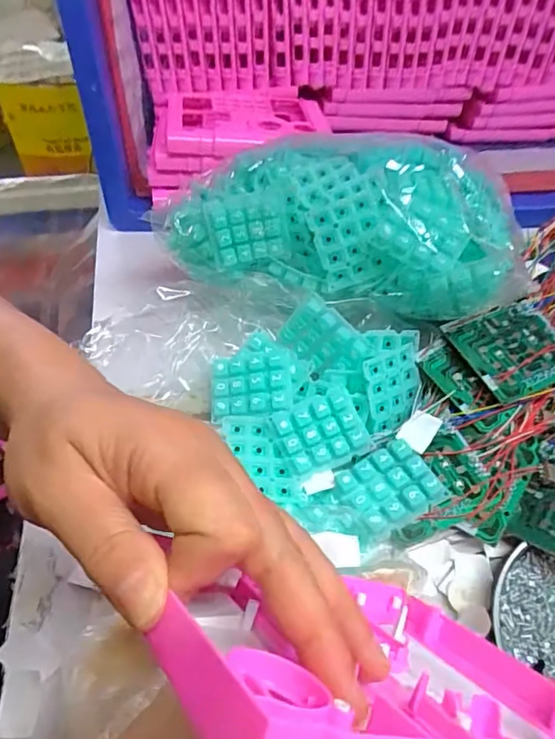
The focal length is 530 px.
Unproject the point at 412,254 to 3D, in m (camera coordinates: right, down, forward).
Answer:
(0.092, -0.078, 0.359)

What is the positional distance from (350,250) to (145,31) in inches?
14.13

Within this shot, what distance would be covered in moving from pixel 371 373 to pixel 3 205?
1.023 metres

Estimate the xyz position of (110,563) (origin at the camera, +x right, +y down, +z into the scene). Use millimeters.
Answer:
(-50, 58, 157)

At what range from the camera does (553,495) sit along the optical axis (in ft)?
1.054

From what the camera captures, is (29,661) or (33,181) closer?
(29,661)

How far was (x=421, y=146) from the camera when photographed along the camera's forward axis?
42.9 cm

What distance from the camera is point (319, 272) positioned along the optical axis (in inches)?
15.28

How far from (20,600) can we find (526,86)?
679 millimetres

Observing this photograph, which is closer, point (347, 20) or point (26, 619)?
point (26, 619)

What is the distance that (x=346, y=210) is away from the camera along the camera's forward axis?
0.370 metres

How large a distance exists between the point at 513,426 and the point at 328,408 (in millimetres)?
123

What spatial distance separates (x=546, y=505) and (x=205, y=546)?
249mm

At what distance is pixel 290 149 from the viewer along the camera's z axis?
400 mm

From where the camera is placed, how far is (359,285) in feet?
1.260

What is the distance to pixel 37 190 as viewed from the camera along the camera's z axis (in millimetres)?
1075

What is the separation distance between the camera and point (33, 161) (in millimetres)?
1625

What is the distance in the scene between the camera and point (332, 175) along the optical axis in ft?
1.271

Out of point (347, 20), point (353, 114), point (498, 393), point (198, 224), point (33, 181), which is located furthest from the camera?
point (33, 181)

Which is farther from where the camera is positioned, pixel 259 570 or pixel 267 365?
pixel 267 365

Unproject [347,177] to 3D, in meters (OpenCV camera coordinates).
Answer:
(0.051, -0.140, 0.384)

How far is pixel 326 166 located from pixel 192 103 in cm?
25.4

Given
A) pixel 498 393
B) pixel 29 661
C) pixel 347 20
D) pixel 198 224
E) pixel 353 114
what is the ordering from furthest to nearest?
pixel 353 114 > pixel 347 20 > pixel 198 224 > pixel 498 393 > pixel 29 661
